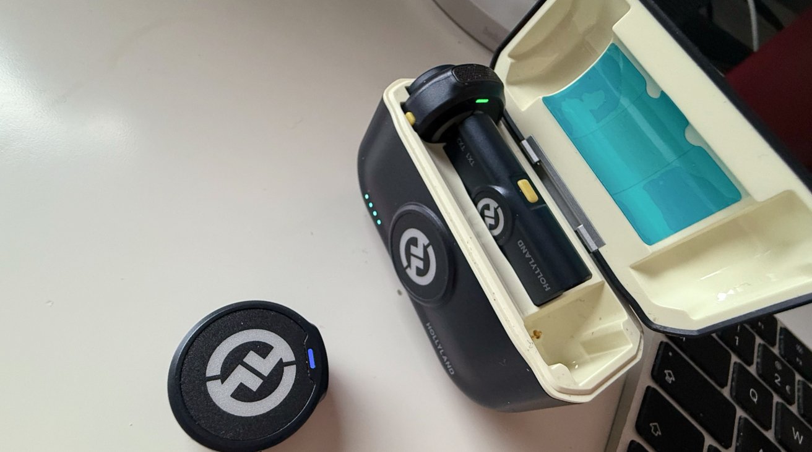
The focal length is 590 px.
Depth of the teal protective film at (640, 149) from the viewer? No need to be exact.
around 13cm
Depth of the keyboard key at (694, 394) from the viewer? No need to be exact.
around 15cm
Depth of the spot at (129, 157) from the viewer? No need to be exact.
around 15cm
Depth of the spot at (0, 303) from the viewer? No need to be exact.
around 13cm
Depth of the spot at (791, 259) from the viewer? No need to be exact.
around 11cm
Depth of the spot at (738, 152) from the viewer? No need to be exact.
around 11cm
